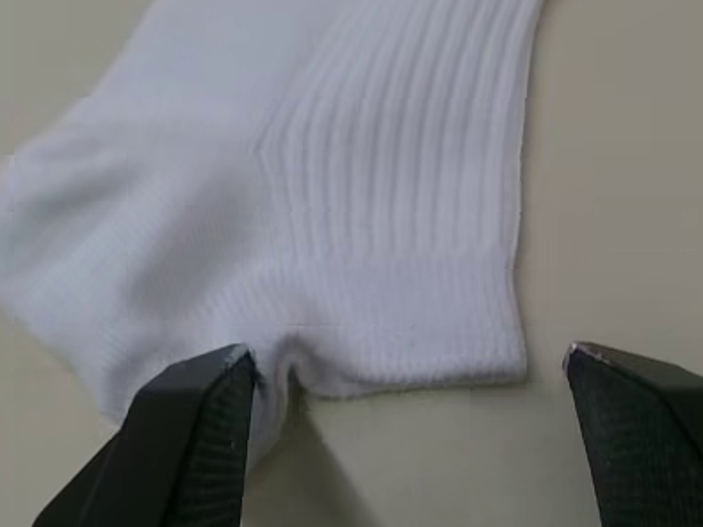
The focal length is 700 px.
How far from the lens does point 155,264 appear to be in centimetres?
11.0

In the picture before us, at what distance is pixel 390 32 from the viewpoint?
12.9 cm

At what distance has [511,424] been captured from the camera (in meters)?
0.097

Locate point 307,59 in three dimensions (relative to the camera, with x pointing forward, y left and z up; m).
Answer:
(0.128, 0.008, 0.037)

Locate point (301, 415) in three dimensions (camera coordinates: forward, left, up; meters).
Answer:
(0.103, 0.007, -0.023)

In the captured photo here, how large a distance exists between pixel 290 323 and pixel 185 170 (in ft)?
0.111

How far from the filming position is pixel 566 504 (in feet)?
0.300

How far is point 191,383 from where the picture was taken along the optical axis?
0.266 ft

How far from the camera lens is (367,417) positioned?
0.101 metres

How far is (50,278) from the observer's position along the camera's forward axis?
116mm

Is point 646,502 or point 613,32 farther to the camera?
point 613,32

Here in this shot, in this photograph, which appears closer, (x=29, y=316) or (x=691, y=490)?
(x=691, y=490)

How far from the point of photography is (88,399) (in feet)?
0.353

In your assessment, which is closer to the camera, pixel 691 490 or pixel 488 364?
pixel 691 490

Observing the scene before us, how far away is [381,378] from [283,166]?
4.0 cm

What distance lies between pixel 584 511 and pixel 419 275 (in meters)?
0.041

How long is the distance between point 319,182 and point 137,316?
0.119 ft

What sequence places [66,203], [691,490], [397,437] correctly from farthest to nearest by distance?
1. [66,203]
2. [397,437]
3. [691,490]

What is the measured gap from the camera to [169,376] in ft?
0.281

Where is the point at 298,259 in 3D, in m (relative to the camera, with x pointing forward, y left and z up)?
(0.111, 0.009, 0.001)

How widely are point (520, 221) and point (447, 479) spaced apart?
0.136 ft

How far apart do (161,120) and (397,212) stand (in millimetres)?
47

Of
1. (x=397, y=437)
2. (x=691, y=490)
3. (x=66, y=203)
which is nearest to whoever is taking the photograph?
(x=691, y=490)
